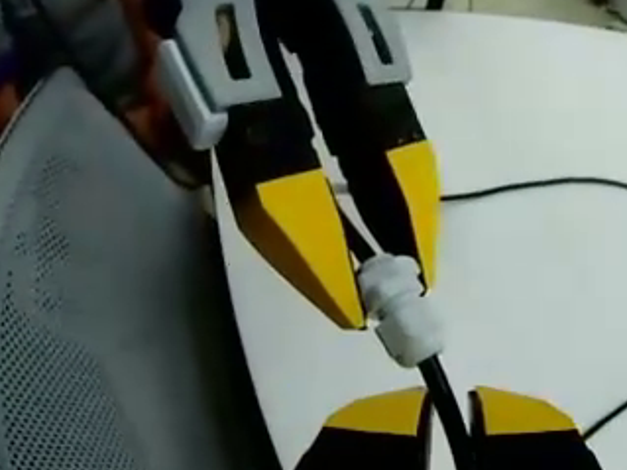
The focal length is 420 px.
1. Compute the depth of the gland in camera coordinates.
4.5 inches
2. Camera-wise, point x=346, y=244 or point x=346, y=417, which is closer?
point x=346, y=417
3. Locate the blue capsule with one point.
can't see any blue capsule
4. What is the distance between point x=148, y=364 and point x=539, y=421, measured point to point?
9.8 inches
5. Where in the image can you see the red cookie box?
can't see any red cookie box
